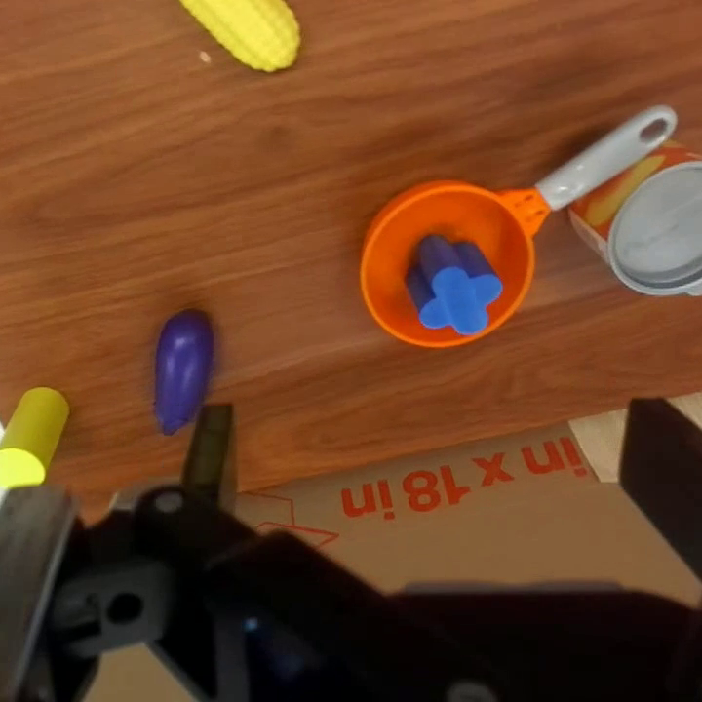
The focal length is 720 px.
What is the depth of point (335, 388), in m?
0.46
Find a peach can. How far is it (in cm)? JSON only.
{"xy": [681, 226], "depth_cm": 33.9}
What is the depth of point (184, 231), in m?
0.40
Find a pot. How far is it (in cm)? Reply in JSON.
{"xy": [385, 264], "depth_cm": 40.8}
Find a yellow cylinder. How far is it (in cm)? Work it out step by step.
Pixel: (31, 433)
Opposite edges: (5, 429), (56, 449)
Size in the image = √((56 − 5)² + (449 − 429)²) = 55 px
Real size ≈ 3.1 cm
Distance from the camera = focal length × real size ÷ size in the image = 720 × 3.1 ÷ 55 = 40.6 cm
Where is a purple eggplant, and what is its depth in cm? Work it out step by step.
Pixel: (184, 367)
Opposite edges: (155, 371), (213, 373)
Size in the image = √((213 − 155)² + (373 − 371)²) = 58 px
Real size ≈ 3.3 cm
Distance from the camera = focal length × real size ÷ size in the image = 720 × 3.3 ÷ 58 = 41.0 cm
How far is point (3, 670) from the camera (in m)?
0.08
